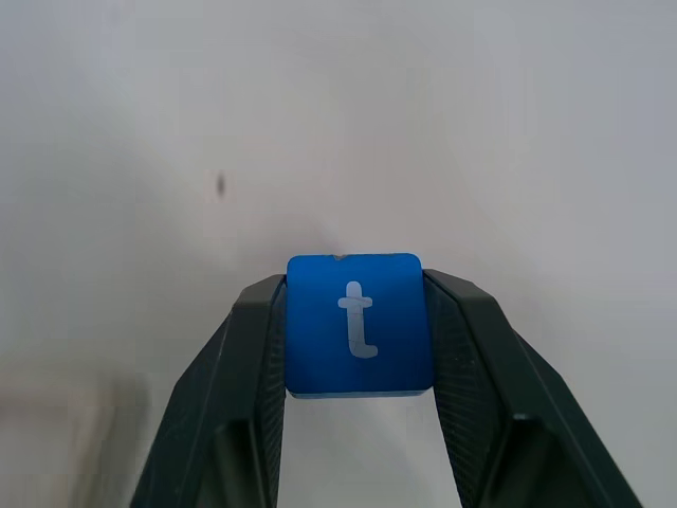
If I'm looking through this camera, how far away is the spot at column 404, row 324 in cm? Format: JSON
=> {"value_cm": 9.1}
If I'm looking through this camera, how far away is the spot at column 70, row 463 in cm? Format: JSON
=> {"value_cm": 10.3}
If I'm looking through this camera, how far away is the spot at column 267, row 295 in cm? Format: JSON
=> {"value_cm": 8.1}
